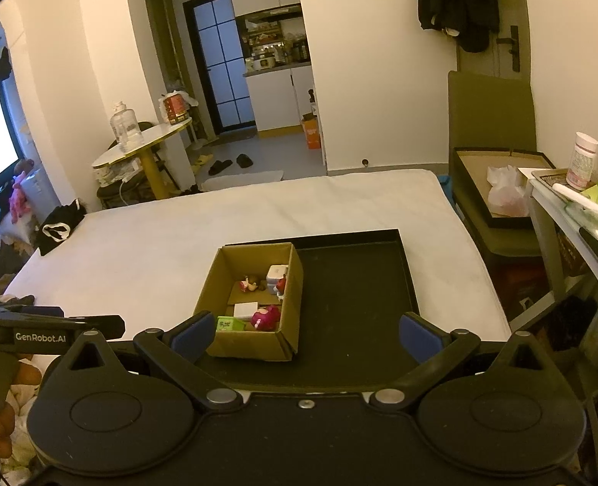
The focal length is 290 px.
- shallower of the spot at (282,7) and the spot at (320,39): spot at (320,39)
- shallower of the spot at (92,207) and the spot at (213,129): spot at (92,207)
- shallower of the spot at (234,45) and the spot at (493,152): spot at (493,152)
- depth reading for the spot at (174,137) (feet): 6.2
